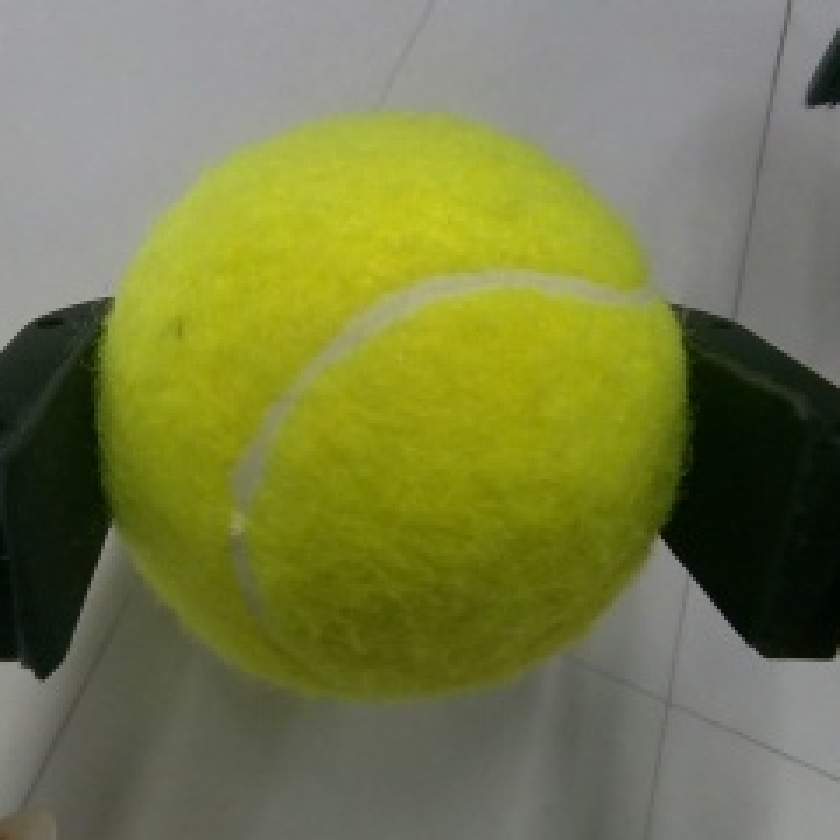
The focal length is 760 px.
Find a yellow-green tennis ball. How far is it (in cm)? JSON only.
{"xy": [393, 369], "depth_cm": 5.5}
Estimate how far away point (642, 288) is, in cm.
6.5
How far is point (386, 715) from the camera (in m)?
0.12
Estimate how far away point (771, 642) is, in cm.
8.2
